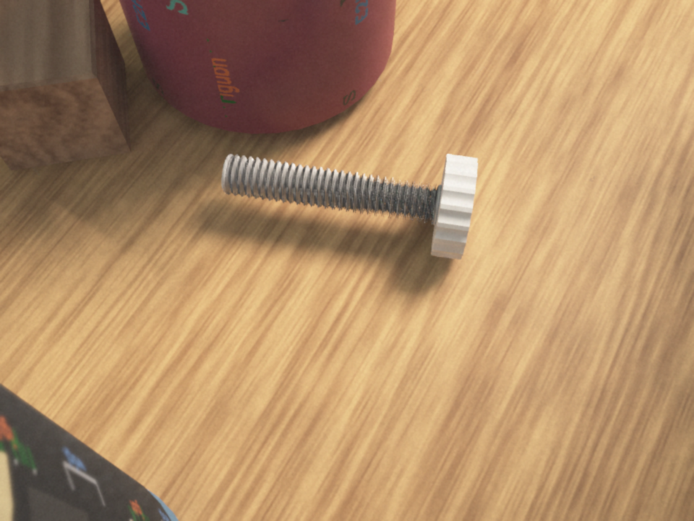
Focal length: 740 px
<question>i need the depth for the spot at pixel [316, 467]
Use inches. Roughly is fine.</question>
<answer>7</answer>
<question>closest to cam between the spot at pixel [210, 202] and the spot at pixel [218, 11]?</question>
<answer>spot at pixel [218, 11]</answer>
<question>Find the depth of the bolt at [366, 194]. Use inches. Roughly is fine.</question>
<answer>8</answer>
<question>Give an estimate of the distance between the spot at pixel [316, 467] and the bolt at [366, 194]. Use inches. Roughly is fine.</question>
<answer>3</answer>
<question>What is the distance between the camera and the spot at pixel [336, 28]? Use inches. Roughly is fine.</question>
<answer>8</answer>
<question>Distance between the spot at pixel [681, 452] and the spot at pixel [287, 80] please
Use inches. Roughly is fine.</question>
<answer>6</answer>
<question>If I'm looking through this camera, how far away is the spot at pixel [688, 471]? Use inches. Roughly is fine.</question>
<answer>7</answer>
